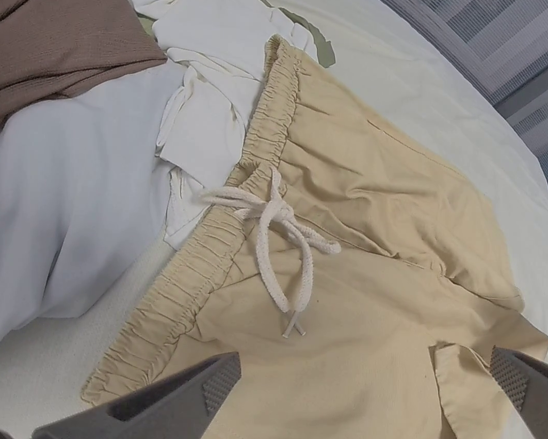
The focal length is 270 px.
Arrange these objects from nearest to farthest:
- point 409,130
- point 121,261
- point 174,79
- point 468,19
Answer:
1. point 121,261
2. point 174,79
3. point 409,130
4. point 468,19

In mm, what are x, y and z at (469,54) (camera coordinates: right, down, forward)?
(784, -737, 813)

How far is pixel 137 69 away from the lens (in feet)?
0.638

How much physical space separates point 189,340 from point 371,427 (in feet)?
0.481

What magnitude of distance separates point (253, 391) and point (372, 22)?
2.349 ft

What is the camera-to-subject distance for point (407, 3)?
0.802 m

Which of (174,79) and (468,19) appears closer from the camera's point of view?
(174,79)

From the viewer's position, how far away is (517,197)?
469mm

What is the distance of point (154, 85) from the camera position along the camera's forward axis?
0.195 meters

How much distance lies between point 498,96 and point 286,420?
1428mm

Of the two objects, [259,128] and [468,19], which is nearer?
[259,128]

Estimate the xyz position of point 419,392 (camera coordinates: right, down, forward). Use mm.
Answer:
(117, 156, 183)

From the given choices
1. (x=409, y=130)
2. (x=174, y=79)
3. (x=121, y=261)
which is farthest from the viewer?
(x=409, y=130)

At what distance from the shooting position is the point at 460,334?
227 millimetres

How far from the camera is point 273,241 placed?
0.625 ft

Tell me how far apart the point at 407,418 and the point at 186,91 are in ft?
1.038

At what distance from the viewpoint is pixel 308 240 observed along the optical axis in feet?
0.654

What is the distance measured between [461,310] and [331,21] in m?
0.511

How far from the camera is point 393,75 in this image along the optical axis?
1.368ft

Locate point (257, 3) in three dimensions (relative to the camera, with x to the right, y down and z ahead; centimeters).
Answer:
(-3.7, -26.3, 28.2)

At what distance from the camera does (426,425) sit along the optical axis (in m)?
0.170

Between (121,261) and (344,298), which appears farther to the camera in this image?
(344,298)

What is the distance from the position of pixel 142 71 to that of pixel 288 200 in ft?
0.516
